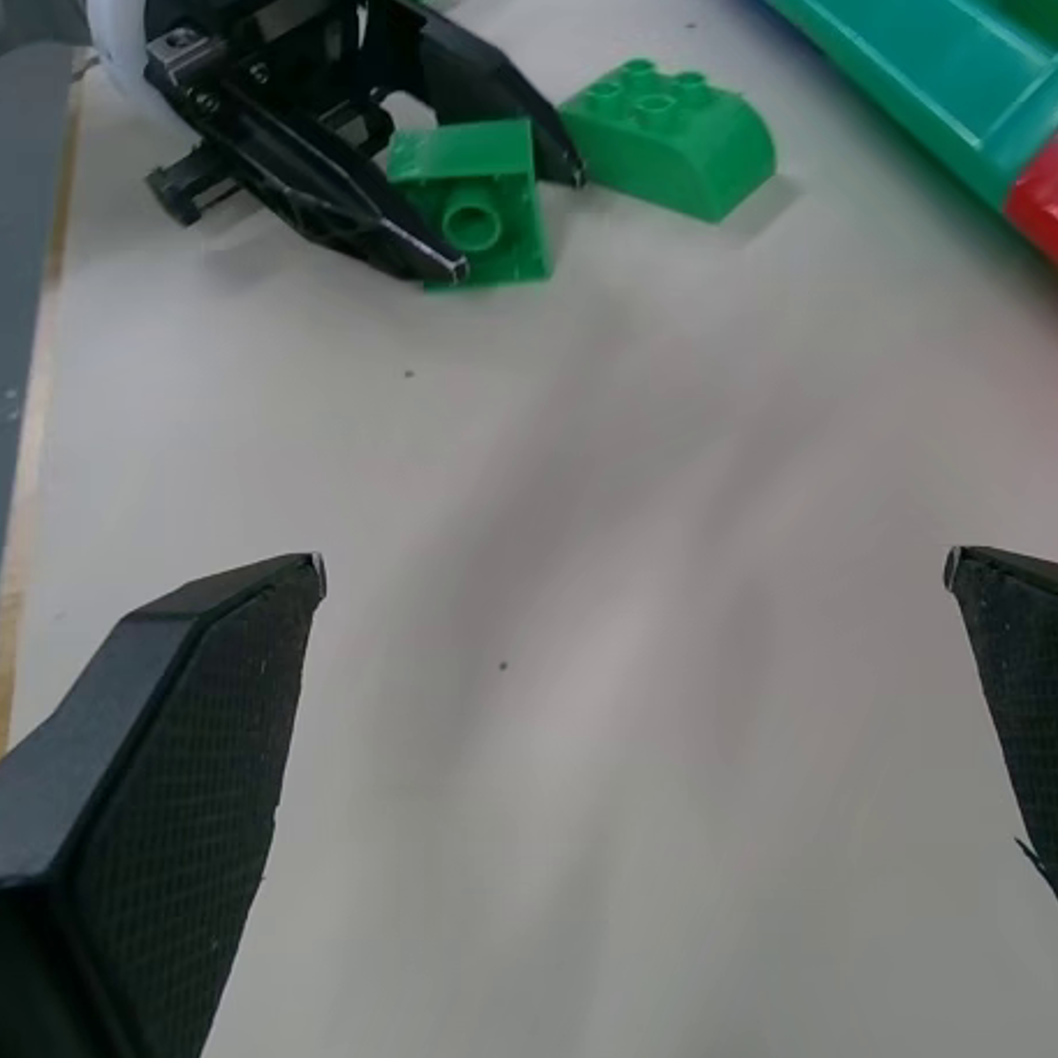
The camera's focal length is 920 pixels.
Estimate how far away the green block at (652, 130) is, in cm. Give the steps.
Actual size ≈ 5.6 cm
Opposite edges: (568, 102), (775, 171)
Size in the image = √((775 - 568)² + (171 - 102)²) = 218 px
Distance from the camera = focal length · actual size / size in the image = 920 · 5.6 / 218 = 23.6 cm
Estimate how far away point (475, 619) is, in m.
0.164
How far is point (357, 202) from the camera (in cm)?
20.1
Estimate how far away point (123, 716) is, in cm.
6.4
